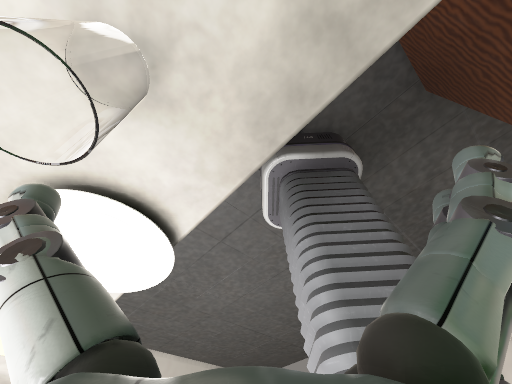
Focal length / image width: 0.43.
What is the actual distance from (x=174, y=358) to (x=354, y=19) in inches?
148.05

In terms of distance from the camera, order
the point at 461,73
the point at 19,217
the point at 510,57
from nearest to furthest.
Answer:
the point at 19,217 < the point at 510,57 < the point at 461,73

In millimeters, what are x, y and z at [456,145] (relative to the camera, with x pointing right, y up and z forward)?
(1139, 264, 1308)

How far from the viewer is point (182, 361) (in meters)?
3.004

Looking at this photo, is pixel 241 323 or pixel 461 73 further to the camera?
pixel 241 323

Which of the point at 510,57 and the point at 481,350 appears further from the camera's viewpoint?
the point at 510,57

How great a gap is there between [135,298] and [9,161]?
2.268m

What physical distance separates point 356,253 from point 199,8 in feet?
2.274

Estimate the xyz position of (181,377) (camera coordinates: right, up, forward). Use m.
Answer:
(-0.012, -0.030, 0.037)

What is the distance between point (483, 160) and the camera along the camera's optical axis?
89 mm

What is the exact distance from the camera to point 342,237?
2.407ft

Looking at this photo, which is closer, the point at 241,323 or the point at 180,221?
the point at 180,221

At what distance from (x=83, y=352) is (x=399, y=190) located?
173.3 centimetres

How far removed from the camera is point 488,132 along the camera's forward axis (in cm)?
126.8

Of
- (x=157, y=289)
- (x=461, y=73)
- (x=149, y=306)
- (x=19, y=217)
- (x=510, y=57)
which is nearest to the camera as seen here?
(x=19, y=217)

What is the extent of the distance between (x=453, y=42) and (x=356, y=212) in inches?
22.59

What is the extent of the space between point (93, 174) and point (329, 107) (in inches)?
43.49

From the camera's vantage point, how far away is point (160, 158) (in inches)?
10.85

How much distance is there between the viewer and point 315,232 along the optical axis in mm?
762

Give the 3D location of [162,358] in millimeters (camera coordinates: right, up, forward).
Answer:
(-1164, -2072, 2865)

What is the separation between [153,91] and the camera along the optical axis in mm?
230

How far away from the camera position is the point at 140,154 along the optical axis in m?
0.271

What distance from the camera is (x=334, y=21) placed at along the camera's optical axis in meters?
0.203
